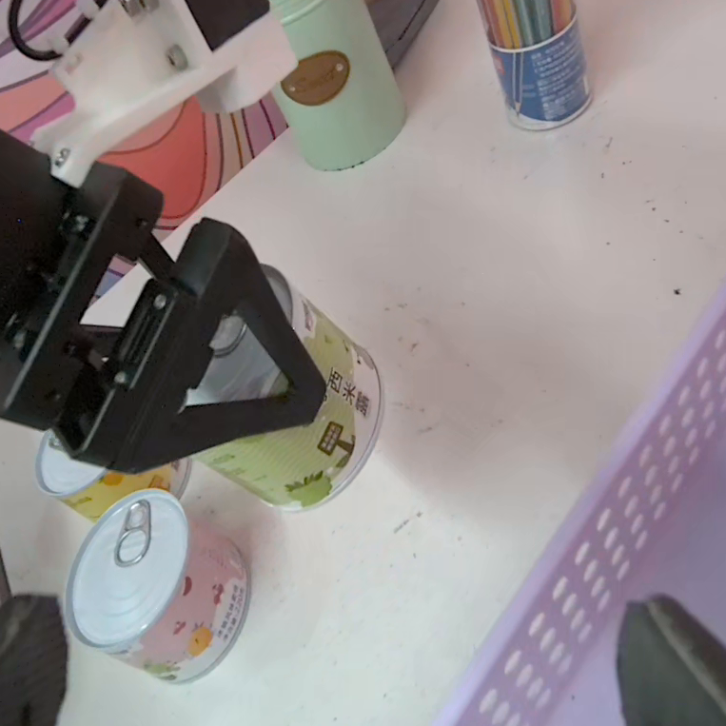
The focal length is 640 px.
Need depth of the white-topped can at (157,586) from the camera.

31.2 centimetres

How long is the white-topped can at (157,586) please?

9.4 centimetres

